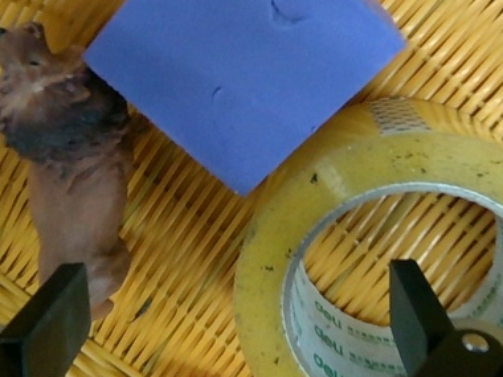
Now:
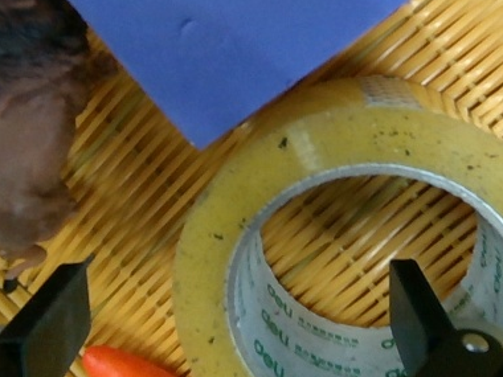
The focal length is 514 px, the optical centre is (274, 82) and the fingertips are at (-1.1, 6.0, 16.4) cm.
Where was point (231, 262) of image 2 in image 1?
[284, 288]
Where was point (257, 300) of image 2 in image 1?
[308, 318]
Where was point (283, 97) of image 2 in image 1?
[309, 139]
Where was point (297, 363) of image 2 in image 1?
[354, 369]
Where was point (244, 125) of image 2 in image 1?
[279, 169]
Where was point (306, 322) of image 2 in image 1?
[355, 330]
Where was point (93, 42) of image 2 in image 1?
[133, 114]
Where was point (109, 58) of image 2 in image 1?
[143, 121]
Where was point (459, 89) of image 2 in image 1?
[459, 98]
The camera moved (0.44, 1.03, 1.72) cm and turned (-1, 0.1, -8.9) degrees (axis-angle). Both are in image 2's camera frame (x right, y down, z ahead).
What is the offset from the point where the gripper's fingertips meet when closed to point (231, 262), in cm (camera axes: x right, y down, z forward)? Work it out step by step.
Match in image 1: (284, 288)
Lens distortion: small
Without the rotation = (284, 288) rotated by (1, -0.1, 8.9) degrees = (252, 277)
Parallax in x = 252 - 231 = 21 px
Pixels from centre = 252 - 274 = -22 px
Depth = (focal length * move right - pixels from centre * move ahead) / parallax = (514 * 0.44 - (-22) * 1.72) / 21 = (226.16 - (-37.84)) / 21 = 264 / 21 = 12.6 cm
Right of the camera = (x - centre x) * depth / focal length = (231 - 274) * 12.6 / 514 = -1.1 cm
Down from the camera = (y - centre y) * depth / focal length = (262 - 82) * 12.6 / 514 = 4.4 cm
From the fingertips = (right, down, depth) - fingertips = (-1.1, 4.4, 12.6) - (-1.1, 6.0, 16.4) = (0.0, -1.6, -3.8) cm
Between the fingers? no
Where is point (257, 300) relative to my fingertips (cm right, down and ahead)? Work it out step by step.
Match in image 1: (308, 318)
Lens distortion: small
Without the rotation = (308, 318) rotated by (1, -0.1, 8.9) degrees = (271, 310)
Parallax in x = 271 - 257 = 14 px
Pixels from centre = 271 - 274 = -3 px
Depth = (focal length * move right - pixels from centre * move ahead) / parallax = (514 * 0.44 - (-3) * 1.72) / 14 = (226.16 - (-5.16)) / 14 = 231.32 / 14 = 16.5 cm
Right of the camera = (x - centre x) * depth / focal length = (257 - 274) * 16.5 / 514 = -0.5 cm
Down from the camera = (y - centre y) * depth / focal length = (300 - 82) * 16.5 / 514 = 7.0 cm
From the fingertips = (right, down, depth) - fingertips = (-0.5, 7.0, 16.5) - (-1.1, 6.0, 16.4) = (0.6, 1.0, 0.1) cm
Between the fingers? maybe
